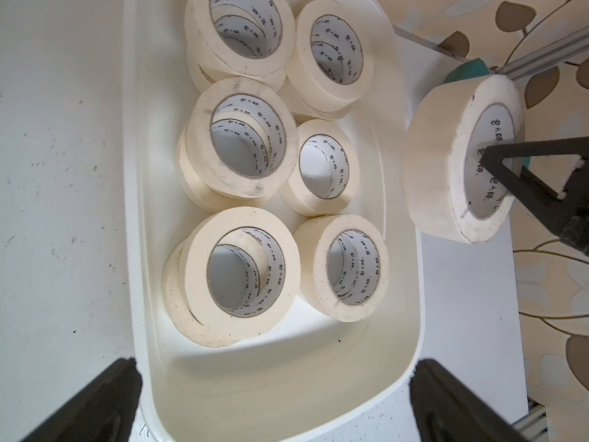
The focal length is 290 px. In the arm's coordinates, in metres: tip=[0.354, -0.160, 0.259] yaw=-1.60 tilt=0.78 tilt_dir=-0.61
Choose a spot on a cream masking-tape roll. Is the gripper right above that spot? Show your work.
Cream masking-tape roll: pixel (469, 116)
Spot straight below the gripper: (177, 300)
Error right in the picture ≈ 0.162 m
Error up in the picture ≈ 0.128 m
Picture right, in the arm's axes = (cos(yaw), sin(yaw)) = (cos(-1.60), sin(-1.60)) = (-0.029, -1.000)
Picture up, in the arm's axes = (-sin(yaw), cos(yaw)) = (1.000, -0.029)
Move = error right × picture right + error up × picture up = 0.162 × (-0.029, -1.000) + 0.128 × (1.000, -0.029) = (0.123, -0.166) m
Target = tip + move = (0.354, -0.160) + (0.123, -0.166) = (0.477, -0.326) m
Distance to move = √(0.123² + (-0.166)²) = 0.207 m
Lined up (within 0.02 m)? 0.207 ≥ 0.02, so no
